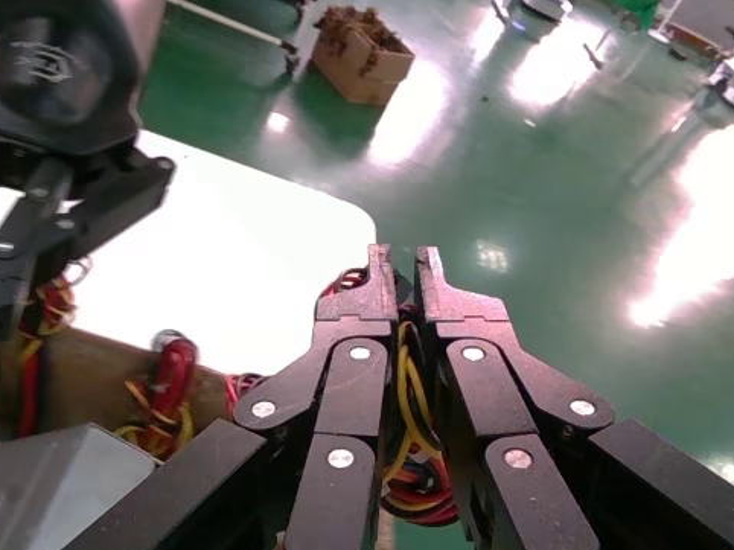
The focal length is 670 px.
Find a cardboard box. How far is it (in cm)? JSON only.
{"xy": [366, 66], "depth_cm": 293.7}
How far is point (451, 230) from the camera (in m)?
2.669
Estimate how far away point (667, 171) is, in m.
4.231
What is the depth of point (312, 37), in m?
3.293
